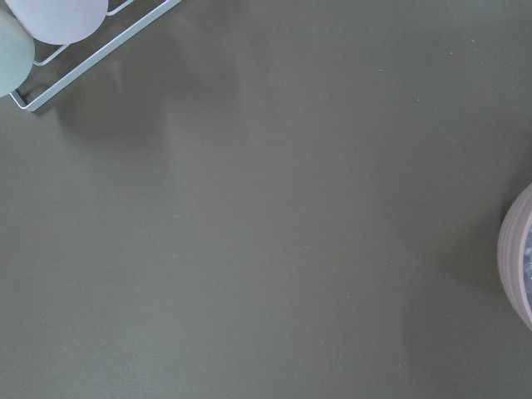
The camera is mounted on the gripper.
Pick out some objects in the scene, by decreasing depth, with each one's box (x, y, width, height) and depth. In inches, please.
1. white wire rack: [10, 0, 171, 111]; 16.1 in
2. white cup: [6, 0, 102, 45]; 11.8 in

